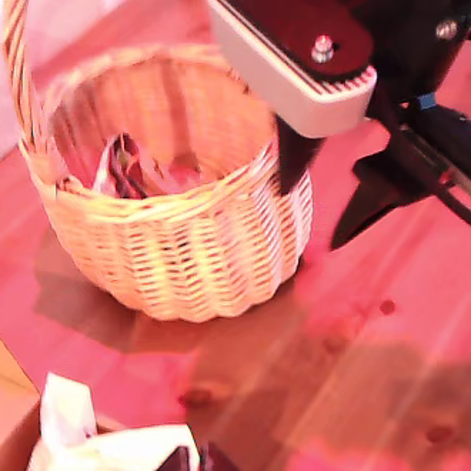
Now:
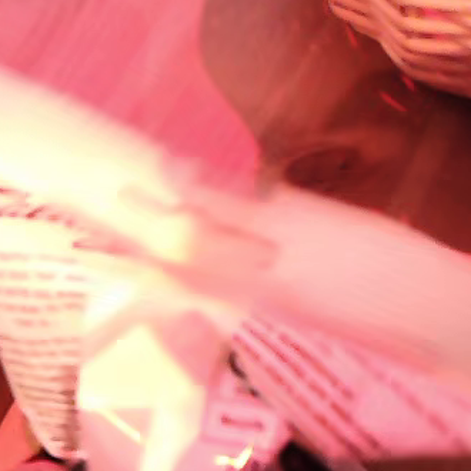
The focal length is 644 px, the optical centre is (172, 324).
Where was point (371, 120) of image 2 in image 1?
[220, 382]
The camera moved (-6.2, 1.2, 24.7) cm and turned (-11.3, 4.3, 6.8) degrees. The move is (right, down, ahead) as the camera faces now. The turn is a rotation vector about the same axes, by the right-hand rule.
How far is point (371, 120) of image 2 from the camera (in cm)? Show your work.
Match in image 1: (220, 382)
Lens distortion: small
With the camera's turn undone = (220, 382) rotated by (11.3, -4.3, -6.8) degrees = (171, 252)
Disparity in x = 171 - 371 = -200 px
Pixels from centre = 171 - 172 = -1 px
Depth = (focal length * move right - pixels from centre * move ahead) / disparity = (644 * (-6.2) - (-1) * 24.7) / (-200) = (-3992.8 - (-24.7)) / (-200) = -3968.1 / (-200) = 19.8 cm
